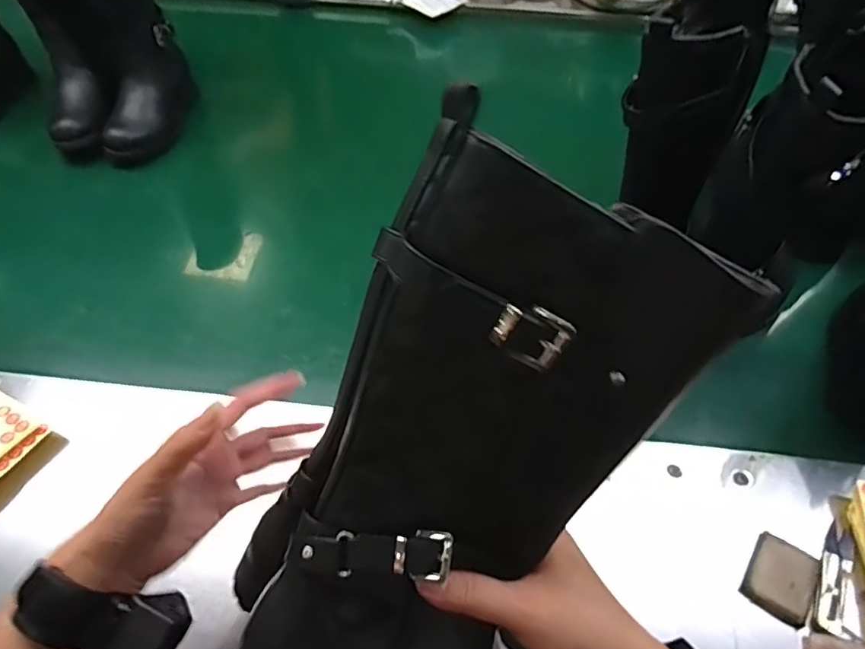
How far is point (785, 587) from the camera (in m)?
0.456
